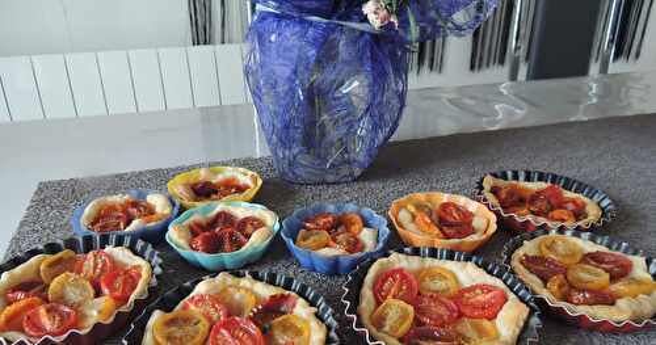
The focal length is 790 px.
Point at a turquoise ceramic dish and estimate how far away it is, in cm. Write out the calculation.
Position in the image: (221, 257)
Edges: (167, 240), (269, 243)
Size in the image = sqrt((269 - 167)^2 + (243 - 240)^2) = 102 px
Real size ≈ 7.2 cm
Distance from the camera = focal length * real size / size in the image = 790 * 7.2 / 102 = 55.8 cm
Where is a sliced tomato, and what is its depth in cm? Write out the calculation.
Position in the image: (480, 301)
Edges: (455, 302), (507, 299)
Size in the image = sqrt((507 - 455)^2 + (302 - 299)^2) = 52 px
Real size ≈ 3.3 cm
Distance from the camera = focal length * real size / size in the image = 790 * 3.3 / 52 = 50.1 cm
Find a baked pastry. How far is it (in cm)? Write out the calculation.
Position in the image: (541, 202)
Edges: (483, 189), (600, 217)
Size in the image = sqrt((600 - 483)^2 + (217 - 189)^2) = 120 px
Real size ≈ 9.5 cm
Distance from the camera = focal length * real size / size in the image = 790 * 9.5 / 120 = 62.5 cm
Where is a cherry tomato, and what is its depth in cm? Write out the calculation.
Position in the image: (49, 320)
Edges: (22, 324), (76, 315)
Size in the image = sqrt((76 - 22)^2 + (324 - 315)^2) = 55 px
Real size ≈ 3.4 cm
Distance from the camera = focal length * real size / size in the image = 790 * 3.4 / 55 = 48.8 cm
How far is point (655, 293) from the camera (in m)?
0.520
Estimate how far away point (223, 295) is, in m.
0.514
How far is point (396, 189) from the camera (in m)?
0.681
